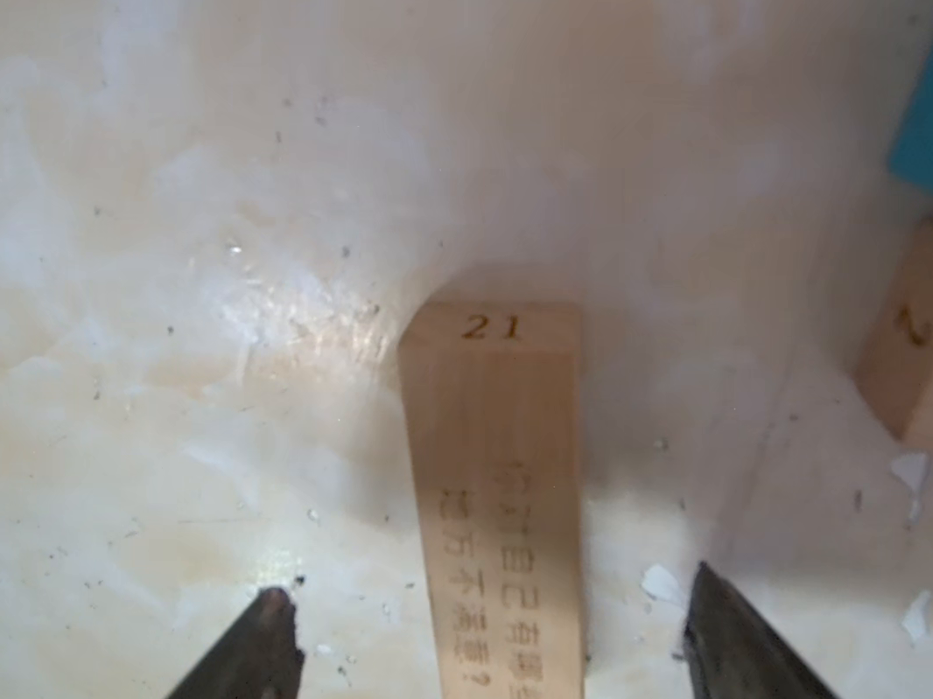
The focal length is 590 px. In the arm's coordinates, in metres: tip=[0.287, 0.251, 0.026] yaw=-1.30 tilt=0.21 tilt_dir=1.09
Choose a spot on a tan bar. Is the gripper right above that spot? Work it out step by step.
Tan bar: pixel (506, 532)
Going straight down, the gripper lands at: (500, 621)
Offset right in the image ≈ 0.002 m
Offset up in the image ≈ 0.017 m
Image right, in the arm's axes = (cos(yaw), sin(yaw)) = (cos(-1.30), sin(-1.30)) = (0.267, -0.964)
Image up, in the arm's axes = (-sin(yaw), cos(yaw)) = (0.964, 0.267)
Move = offset right · image right + offset up · image up = 0.002 · (0.267, -0.964) + 0.017 · (0.964, 0.267) = (0.017, 0.003) m
Goal = tip + move = (0.287, 0.251) + (0.017, 0.003) = (0.304, 0.254) m
Length of the move = √(0.017² + 0.003²) = 0.017 m
Lined up (within 0.02 m)? 0.017 < 0.02, so yes
